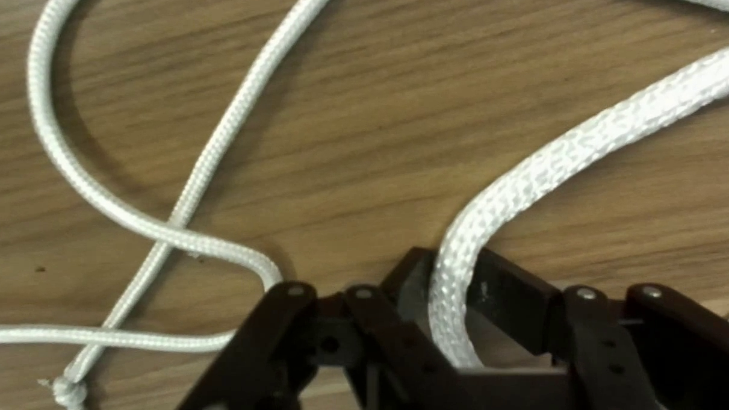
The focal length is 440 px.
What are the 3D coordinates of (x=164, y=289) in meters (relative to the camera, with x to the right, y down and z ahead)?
(-0.076, 0.032, 0.168)

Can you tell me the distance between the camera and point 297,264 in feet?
0.54

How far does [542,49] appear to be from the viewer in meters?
0.14

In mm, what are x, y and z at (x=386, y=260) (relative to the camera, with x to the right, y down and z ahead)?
(8, 21, 166)

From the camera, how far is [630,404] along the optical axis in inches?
2.91

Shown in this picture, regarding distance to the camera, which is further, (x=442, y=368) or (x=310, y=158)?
(x=310, y=158)

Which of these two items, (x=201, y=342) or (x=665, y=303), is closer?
(x=665, y=303)

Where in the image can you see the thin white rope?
(222, 136)

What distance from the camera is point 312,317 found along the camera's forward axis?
113 millimetres

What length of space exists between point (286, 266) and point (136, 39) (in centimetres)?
9.0

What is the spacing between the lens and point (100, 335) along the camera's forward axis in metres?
0.17

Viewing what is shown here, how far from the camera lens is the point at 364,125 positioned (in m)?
0.15

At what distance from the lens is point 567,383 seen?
8.6cm

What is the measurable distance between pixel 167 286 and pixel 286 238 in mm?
50

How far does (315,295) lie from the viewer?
120 millimetres

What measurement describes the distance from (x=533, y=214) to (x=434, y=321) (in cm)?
5.3

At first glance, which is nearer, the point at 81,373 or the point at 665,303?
the point at 665,303

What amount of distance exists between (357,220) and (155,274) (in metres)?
0.08

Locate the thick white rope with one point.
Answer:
(558, 159)
